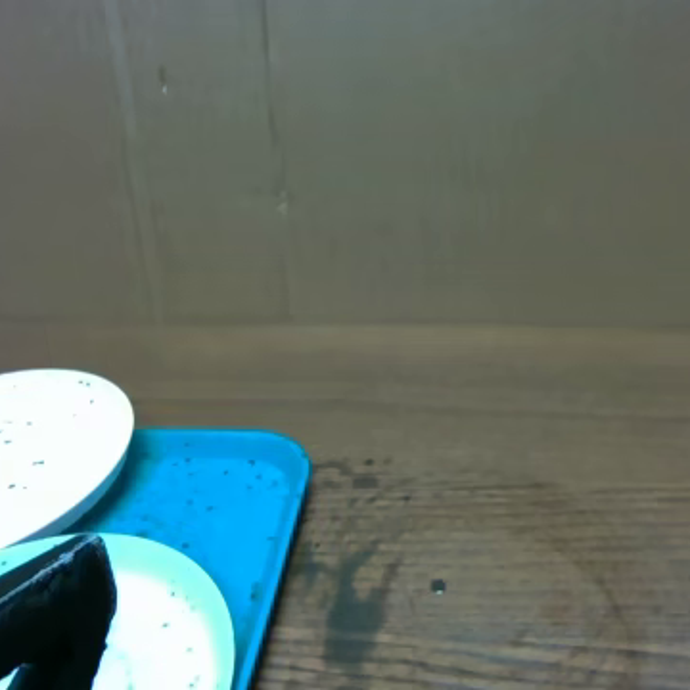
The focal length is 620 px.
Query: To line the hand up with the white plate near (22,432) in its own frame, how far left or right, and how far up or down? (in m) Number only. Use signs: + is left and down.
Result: (0.270, 0.164)
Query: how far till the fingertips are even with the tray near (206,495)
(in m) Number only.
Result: 0.243
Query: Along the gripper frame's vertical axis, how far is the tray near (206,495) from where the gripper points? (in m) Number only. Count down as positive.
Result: 0.178
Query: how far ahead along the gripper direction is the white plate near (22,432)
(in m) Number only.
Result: 0.292
